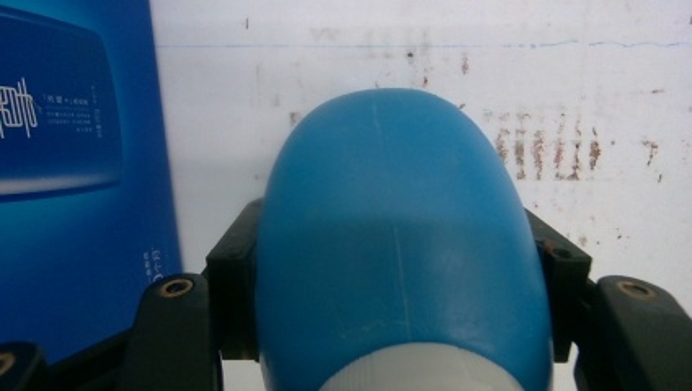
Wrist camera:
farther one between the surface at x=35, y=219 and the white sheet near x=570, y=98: the white sheet near x=570, y=98
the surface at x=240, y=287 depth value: 7.4cm
